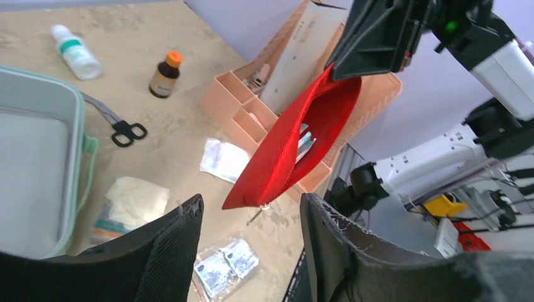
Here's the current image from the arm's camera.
Which way must you shift to be aligned with the red fabric at (321, 108): left or right?
=> right
From the fingertips, how far forward (along the gripper axis) is the red fabric at (321, 108)? [mm] Digits only.
=> 144
